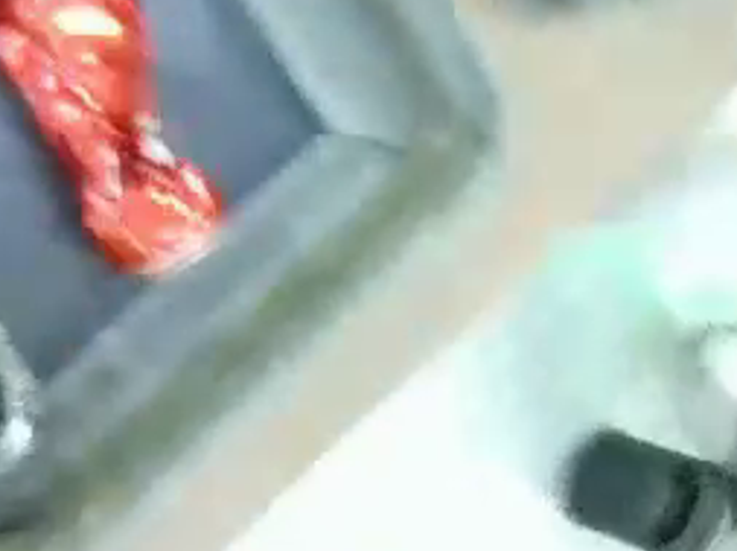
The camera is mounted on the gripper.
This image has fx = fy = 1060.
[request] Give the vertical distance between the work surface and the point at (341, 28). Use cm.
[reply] 2 centimetres
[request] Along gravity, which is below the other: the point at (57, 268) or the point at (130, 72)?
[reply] the point at (57, 268)
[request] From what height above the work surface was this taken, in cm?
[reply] 41 centimetres
